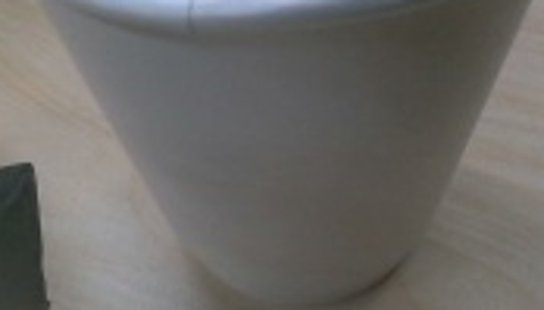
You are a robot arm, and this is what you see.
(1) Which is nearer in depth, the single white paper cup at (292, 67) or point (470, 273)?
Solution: The single white paper cup at (292, 67).
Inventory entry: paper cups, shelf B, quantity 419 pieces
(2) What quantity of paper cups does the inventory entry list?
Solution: The entry lists 419 pieces.
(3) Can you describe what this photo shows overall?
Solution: A plain, pale grey or white container that tapers toward its base stands on a light surface with a wood-like grain. Its rim is cut off by the top of the frame, and part of a dark object shows at the left edge. The picture is somewhat blurry and dim.
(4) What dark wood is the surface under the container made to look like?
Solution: It's a light wood look, not dark.
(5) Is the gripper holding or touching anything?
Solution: No grip or contact can be seen in this photo.
